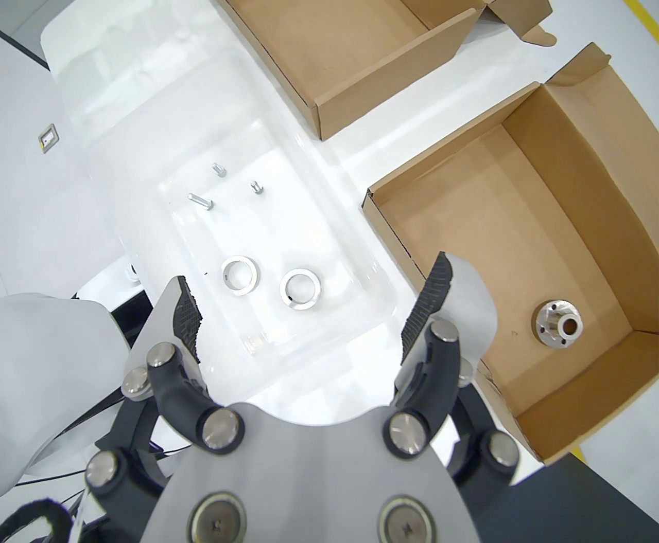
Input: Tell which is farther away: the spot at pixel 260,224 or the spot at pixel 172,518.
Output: spot at pixel 260,224
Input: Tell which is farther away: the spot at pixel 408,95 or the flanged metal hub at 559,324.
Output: spot at pixel 408,95
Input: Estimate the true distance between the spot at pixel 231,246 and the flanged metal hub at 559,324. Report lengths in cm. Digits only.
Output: 39.9
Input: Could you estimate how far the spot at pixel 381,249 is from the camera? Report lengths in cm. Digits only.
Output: 30.0
